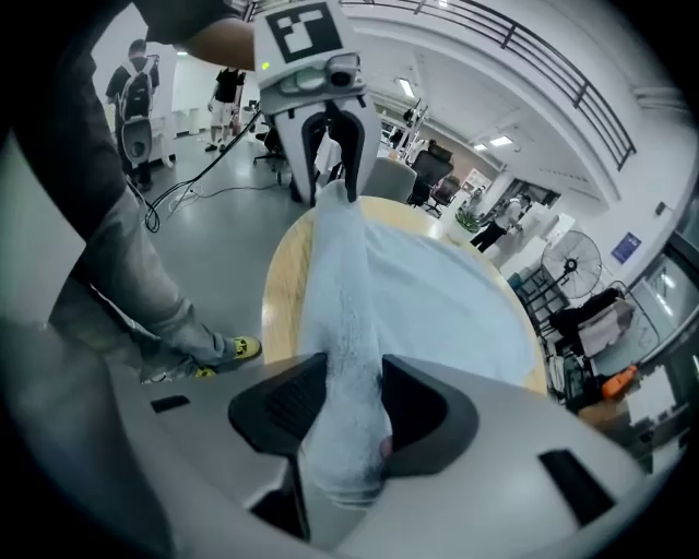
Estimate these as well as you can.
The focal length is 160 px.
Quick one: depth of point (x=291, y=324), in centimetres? About 13.1 centimetres from the camera.
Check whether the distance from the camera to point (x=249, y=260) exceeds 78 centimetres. yes
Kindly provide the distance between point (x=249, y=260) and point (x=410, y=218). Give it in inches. The distance is about 44.2 inches.
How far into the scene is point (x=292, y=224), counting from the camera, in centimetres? Approximately 144.3 centimetres.
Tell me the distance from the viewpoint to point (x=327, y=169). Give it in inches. It's 38.0 inches away.
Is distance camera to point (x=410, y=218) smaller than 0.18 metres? no
